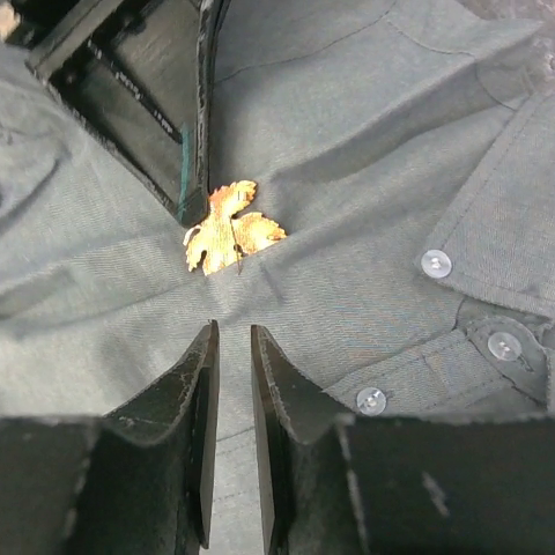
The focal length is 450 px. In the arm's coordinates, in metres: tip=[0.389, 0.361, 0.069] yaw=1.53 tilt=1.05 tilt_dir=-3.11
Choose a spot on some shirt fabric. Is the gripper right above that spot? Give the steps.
Shirt fabric: at (393, 130)
Going straight down, the gripper lands at: (249, 346)
Error right in the picture ≈ 0.064 m
Error up in the picture ≈ 0.090 m
Picture right, in the arm's axes = (cos(yaw), sin(yaw)) = (cos(1.53), sin(1.53)) = (0.041, 0.999)
Picture up, in the arm's axes = (-sin(yaw), cos(yaw)) = (-0.999, 0.041)
Move = error right · picture right + error up · picture up = 0.064 · (0.041, 0.999) + 0.090 · (-0.999, 0.041) = (-0.087, 0.068) m
New position = tip + move = (0.389, 0.361) + (-0.087, 0.068) = (0.302, 0.429) m
Length of the move = √((-0.087)² + 0.068²) = 0.110 m
Lined up (within 0.02 m)? 0.110 ≥ 0.02, so no
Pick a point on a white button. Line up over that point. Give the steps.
White button: at (436, 265)
Going straight down, the gripper lands at: (249, 346)
Error right in the picture ≈ 0.077 m
Error up in the picture ≈ 0.031 m
Picture right, in the arm's axes = (cos(yaw), sin(yaw)) = (cos(1.53), sin(1.53)) = (0.041, 0.999)
Picture up, in the arm's axes = (-sin(yaw), cos(yaw)) = (-0.999, 0.041)
Move = error right · picture right + error up · picture up = 0.077 · (0.041, 0.999) + 0.031 · (-0.999, 0.041) = (-0.028, 0.078) m
New position = tip + move = (0.389, 0.361) + (-0.028, 0.078) = (0.361, 0.439) m
Length of the move = √((-0.028)² + 0.078²) = 0.083 m
Lined up already (within 0.02 m)? 0.083 ≥ 0.02, so no
